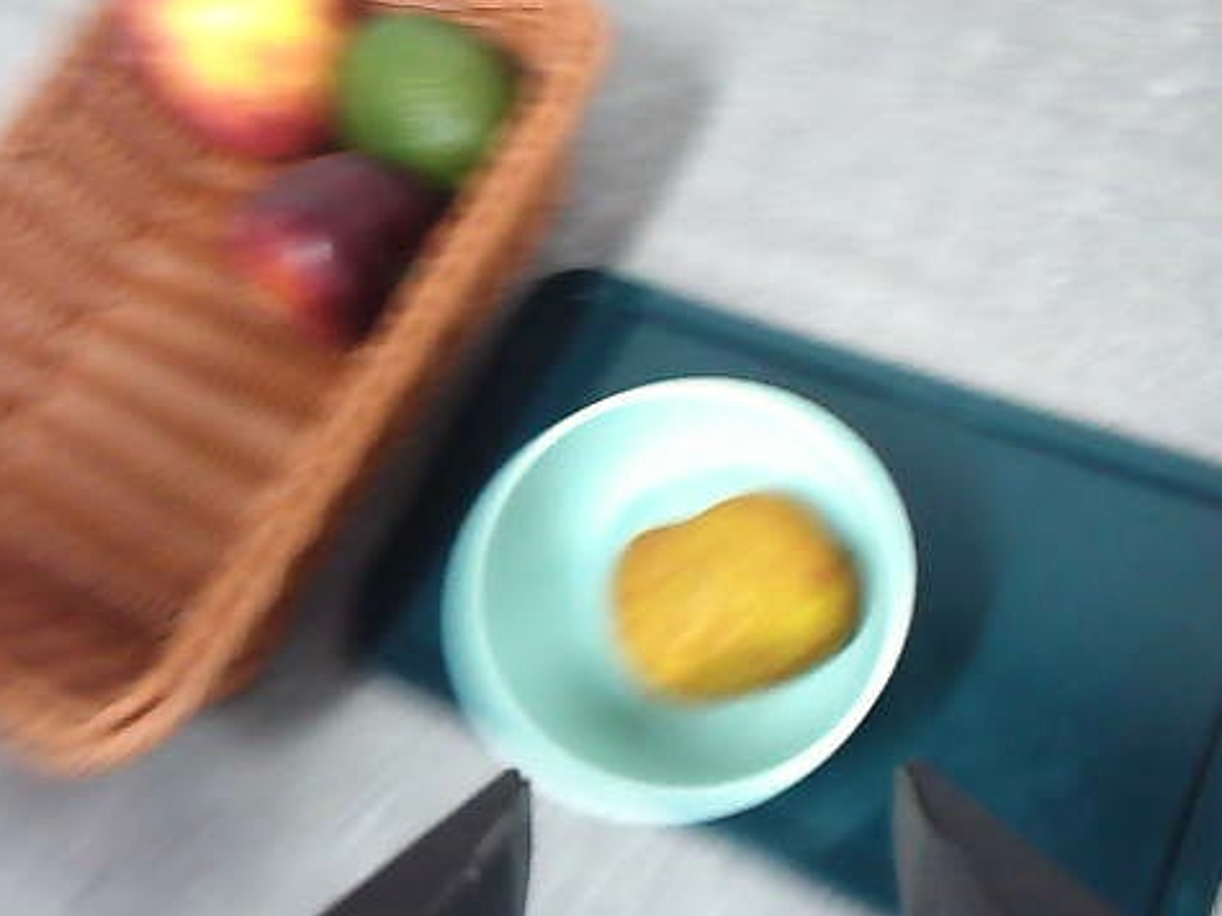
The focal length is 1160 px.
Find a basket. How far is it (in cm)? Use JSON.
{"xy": [147, 428], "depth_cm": 41.1}
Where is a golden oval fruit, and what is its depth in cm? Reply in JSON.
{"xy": [425, 99], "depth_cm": 37.0}
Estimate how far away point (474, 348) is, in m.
0.408
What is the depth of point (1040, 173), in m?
0.395
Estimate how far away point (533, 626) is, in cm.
32.6
